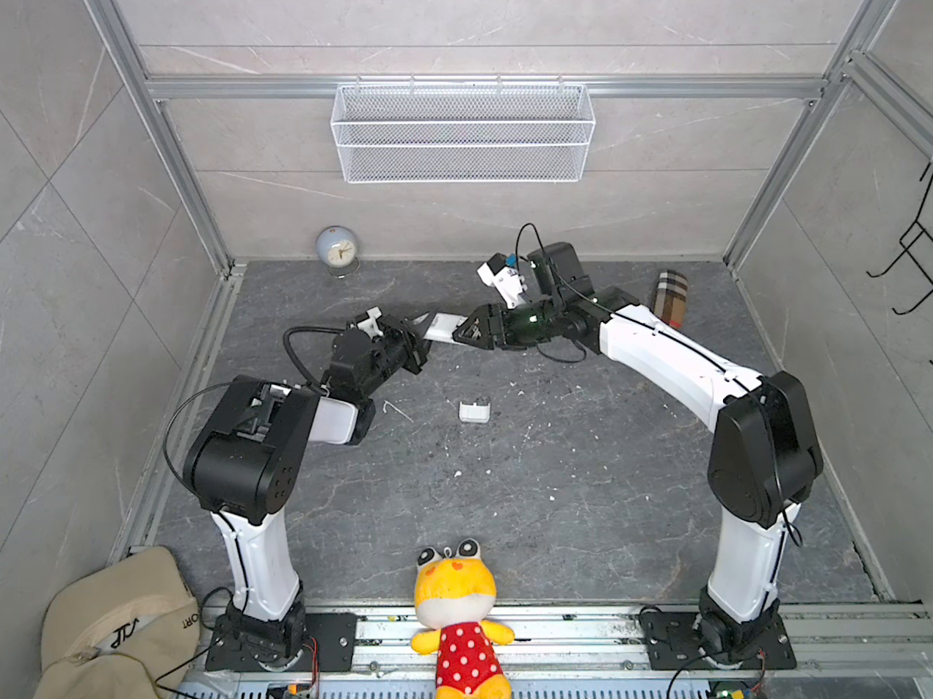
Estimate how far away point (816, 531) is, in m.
0.857
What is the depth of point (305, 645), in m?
0.738
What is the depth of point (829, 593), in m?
0.798
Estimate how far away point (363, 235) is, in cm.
120.8
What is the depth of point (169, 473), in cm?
50.6
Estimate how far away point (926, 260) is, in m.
0.782
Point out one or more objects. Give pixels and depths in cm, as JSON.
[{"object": "aluminium rail", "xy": [579, 642], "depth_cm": 76.3}, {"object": "white wire mesh basket", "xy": [384, 139], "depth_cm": 90.0}, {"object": "beige cap", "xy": [121, 637], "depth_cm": 75.2}, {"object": "plaid cylindrical can", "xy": [672, 285], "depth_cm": 114.2}, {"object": "small round clock", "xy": [336, 246], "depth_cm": 116.1}, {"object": "yellow frog plush toy", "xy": [455, 587], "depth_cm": 72.7}]
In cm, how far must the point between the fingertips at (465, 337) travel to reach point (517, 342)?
10.2
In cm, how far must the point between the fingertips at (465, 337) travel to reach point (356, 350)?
18.8
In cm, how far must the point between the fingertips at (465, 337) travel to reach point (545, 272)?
19.5
